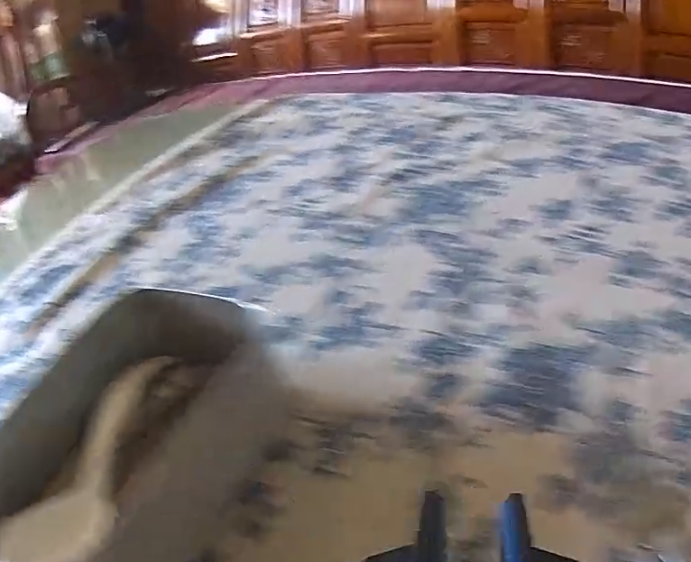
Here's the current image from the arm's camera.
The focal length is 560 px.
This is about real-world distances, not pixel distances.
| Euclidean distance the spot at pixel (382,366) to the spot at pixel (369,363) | 0.8 cm. |
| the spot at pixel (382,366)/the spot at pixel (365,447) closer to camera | The spot at pixel (365,447). |
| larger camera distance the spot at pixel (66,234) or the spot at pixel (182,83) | The spot at pixel (182,83). |
